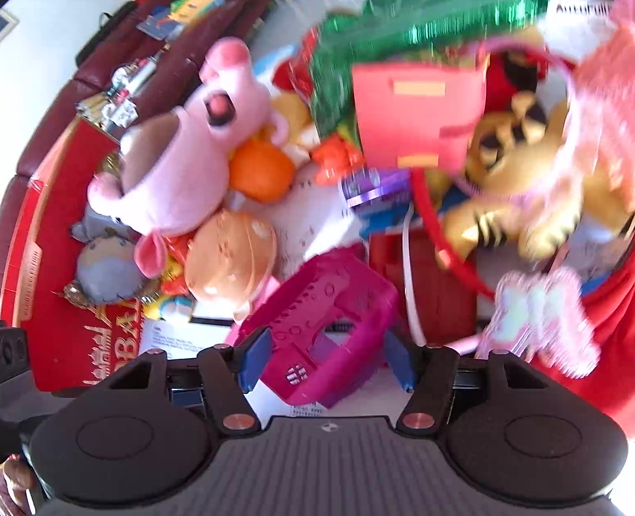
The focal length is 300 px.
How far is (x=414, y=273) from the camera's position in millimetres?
195

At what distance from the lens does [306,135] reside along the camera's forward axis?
0.281m

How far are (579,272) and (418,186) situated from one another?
13.5 cm

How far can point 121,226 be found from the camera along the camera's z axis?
320 mm

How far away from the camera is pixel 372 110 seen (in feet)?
0.428

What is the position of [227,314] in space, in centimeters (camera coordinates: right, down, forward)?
(-9.4, 5.9, 30.5)

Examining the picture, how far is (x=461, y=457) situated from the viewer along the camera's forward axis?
4.2cm

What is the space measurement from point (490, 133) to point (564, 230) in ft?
0.226

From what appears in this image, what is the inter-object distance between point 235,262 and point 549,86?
36.0cm

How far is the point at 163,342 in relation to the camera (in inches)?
13.43

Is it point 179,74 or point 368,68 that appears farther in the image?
point 179,74

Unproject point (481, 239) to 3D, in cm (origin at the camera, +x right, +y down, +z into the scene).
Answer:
(9.4, -1.1, 15.8)

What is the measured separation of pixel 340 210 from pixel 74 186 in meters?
0.345

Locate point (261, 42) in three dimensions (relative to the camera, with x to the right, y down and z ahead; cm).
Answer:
(-37.6, -139.4, 159.0)

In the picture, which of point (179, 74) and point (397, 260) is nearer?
point (397, 260)

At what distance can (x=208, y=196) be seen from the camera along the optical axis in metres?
0.257

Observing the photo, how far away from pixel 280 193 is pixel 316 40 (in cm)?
16.3

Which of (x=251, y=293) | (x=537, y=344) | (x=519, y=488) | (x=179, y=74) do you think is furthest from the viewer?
(x=179, y=74)

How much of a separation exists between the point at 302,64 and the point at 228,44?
92 mm

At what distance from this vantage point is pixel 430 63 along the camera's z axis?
0.107 metres

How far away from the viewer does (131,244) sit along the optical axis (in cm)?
32.6

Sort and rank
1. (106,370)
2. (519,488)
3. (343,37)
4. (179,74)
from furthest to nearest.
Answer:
(179,74) → (106,370) → (343,37) → (519,488)

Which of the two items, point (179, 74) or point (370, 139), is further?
point (179, 74)
